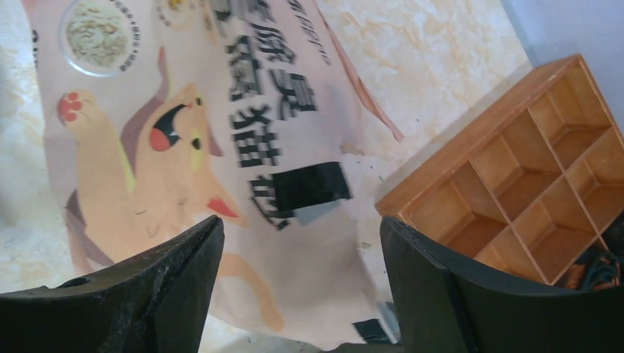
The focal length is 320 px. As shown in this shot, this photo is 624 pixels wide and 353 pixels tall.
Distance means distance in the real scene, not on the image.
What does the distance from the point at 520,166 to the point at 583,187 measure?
95 mm

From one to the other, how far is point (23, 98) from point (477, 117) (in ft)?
1.389

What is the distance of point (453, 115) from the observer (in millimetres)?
345

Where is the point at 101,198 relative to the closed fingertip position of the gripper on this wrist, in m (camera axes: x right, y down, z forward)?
(-0.136, -0.007, 0.060)

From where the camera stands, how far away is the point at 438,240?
34.2 centimetres

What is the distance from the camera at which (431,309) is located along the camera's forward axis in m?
0.090

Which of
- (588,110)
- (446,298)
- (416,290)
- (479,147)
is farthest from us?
(588,110)

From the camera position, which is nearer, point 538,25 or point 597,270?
point 597,270

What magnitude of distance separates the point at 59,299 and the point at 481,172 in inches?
14.92

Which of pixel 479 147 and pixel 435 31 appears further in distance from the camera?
pixel 435 31

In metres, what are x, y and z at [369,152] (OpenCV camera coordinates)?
(0.057, -0.026, 0.322)

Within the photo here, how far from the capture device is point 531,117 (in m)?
0.313

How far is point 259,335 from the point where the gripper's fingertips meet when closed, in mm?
205

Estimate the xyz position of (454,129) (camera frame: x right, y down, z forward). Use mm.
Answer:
(155, -53, 346)

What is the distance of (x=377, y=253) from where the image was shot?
0.328 meters

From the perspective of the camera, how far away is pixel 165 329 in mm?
88

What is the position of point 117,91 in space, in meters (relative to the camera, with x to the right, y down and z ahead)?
(-0.128, -0.057, 0.207)

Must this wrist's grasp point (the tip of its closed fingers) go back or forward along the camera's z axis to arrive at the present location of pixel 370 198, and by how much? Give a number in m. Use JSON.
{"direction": "forward", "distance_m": 0.175}

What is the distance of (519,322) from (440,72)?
33.3 cm

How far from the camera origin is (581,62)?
0.325 meters

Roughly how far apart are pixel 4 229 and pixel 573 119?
1.872ft

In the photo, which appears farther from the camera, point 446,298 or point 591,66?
point 591,66

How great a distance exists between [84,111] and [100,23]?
59 millimetres

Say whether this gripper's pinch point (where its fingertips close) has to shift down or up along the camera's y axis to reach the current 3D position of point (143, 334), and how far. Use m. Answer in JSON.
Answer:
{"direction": "down", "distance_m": 0.018}

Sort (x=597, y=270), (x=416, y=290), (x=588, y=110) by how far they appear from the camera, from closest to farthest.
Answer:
1. (x=416, y=290)
2. (x=597, y=270)
3. (x=588, y=110)

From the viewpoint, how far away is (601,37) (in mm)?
320

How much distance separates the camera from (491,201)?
309 mm
